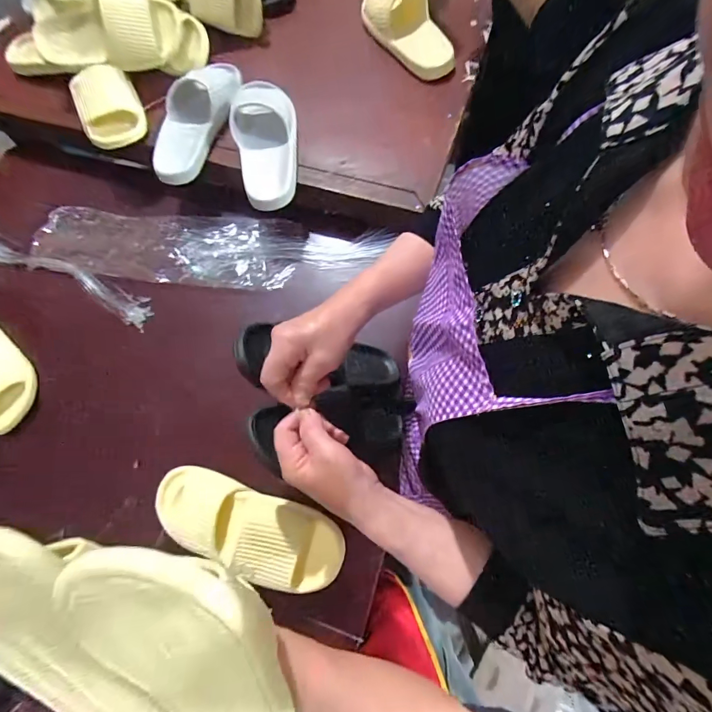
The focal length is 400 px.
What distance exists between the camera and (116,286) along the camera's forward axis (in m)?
0.71

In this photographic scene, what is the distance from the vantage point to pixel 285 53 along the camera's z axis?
2.690ft

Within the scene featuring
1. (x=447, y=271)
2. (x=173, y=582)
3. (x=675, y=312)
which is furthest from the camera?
(x=447, y=271)

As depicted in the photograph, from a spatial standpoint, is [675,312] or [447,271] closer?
[675,312]

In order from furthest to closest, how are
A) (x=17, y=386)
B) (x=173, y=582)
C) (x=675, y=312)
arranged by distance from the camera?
(x=17, y=386), (x=173, y=582), (x=675, y=312)

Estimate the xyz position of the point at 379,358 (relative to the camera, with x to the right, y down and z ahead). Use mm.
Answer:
(37, 3, 606)

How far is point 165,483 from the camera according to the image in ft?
1.98

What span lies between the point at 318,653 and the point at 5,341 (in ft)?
2.41

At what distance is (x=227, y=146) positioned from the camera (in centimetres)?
70.2

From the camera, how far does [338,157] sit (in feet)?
2.22

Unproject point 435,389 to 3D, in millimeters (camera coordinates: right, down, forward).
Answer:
(66, 27, 324)

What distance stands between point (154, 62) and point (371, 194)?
1.576ft

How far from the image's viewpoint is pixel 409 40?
74.6cm

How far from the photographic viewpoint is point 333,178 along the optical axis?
0.68 metres

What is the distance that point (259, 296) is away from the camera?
2.296ft

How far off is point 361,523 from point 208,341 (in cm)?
48.6

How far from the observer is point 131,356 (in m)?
0.71

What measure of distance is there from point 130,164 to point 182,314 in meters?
0.38

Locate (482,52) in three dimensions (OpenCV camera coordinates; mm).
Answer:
(239, -573, 734)

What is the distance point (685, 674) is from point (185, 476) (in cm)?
57.8

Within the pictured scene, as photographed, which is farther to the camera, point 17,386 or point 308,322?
point 17,386

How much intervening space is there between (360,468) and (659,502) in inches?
9.64

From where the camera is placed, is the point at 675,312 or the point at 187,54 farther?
the point at 187,54
